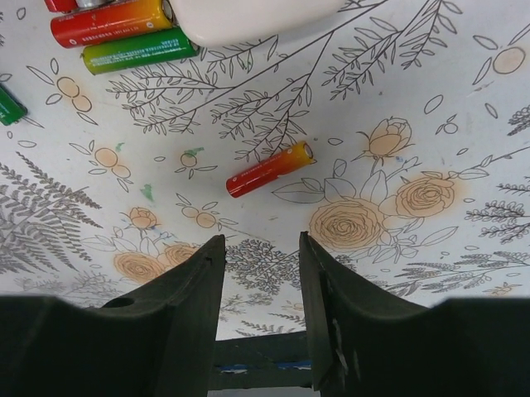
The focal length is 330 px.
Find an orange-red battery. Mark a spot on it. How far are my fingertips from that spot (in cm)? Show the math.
Where the fingertips would meet: at (262, 244), depth ≈ 14.9 cm
Orange-red battery: at (295, 157), depth ≈ 13.8 cm
Forward = object depth - fingertip depth = 13.8 - 14.9 = -1.1 cm
Right of the fingertips ≈ 1.4 cm
Down from the fingertips ≈ -3.8 cm
Distance = √(forward² + right² + down²) = √((-1.1)² + 1.4² + (-3.8)²) = 4.2 cm
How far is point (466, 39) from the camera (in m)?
0.107
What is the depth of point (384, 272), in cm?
19.8
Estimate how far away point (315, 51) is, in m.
0.115
